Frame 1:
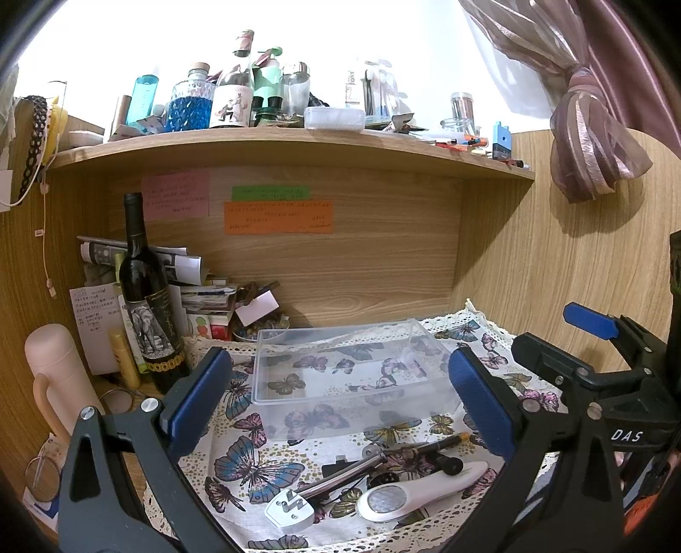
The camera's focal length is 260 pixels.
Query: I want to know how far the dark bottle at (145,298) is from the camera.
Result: About 10 inches
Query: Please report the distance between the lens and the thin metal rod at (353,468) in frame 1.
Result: About 8 inches
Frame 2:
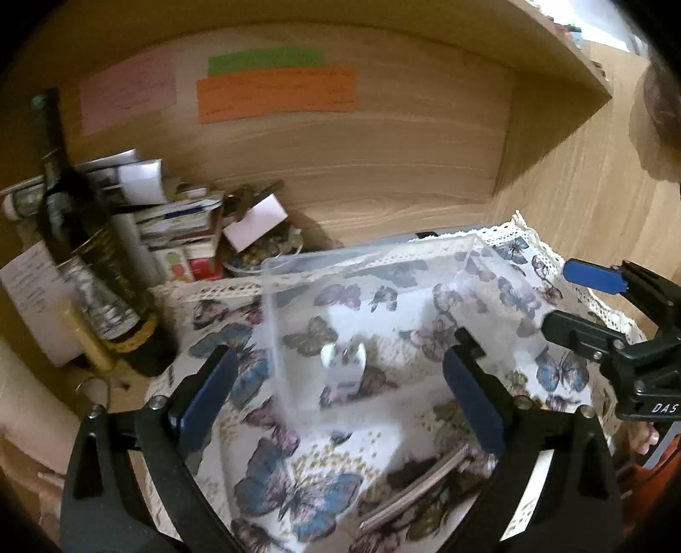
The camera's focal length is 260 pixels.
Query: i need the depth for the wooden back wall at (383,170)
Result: About 15 inches
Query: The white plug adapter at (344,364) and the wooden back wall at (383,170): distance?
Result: About 12 inches
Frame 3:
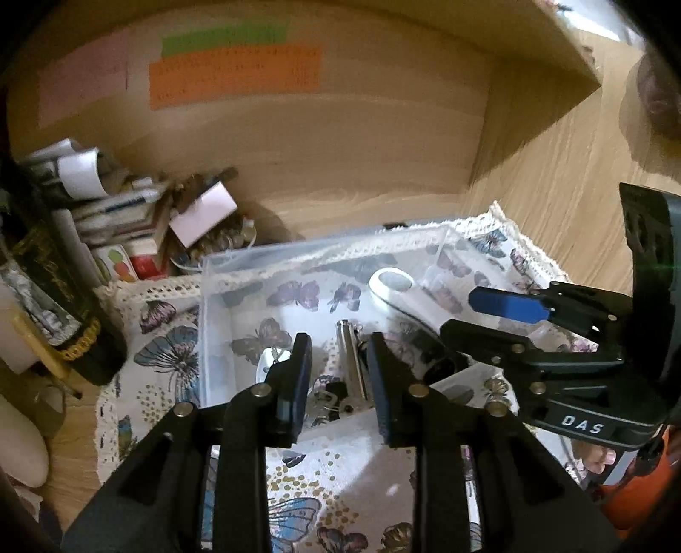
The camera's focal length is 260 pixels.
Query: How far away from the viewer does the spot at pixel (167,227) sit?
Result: About 9 inches
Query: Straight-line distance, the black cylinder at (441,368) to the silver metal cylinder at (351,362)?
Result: About 3 inches
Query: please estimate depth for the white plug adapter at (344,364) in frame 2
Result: About 8 inches
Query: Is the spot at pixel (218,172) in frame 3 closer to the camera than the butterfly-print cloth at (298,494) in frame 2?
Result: No
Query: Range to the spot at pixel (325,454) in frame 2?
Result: About 7 inches
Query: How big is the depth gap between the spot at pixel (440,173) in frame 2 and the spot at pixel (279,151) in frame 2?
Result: About 4 inches
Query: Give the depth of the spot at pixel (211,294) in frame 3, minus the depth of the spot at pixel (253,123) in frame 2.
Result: -4 inches
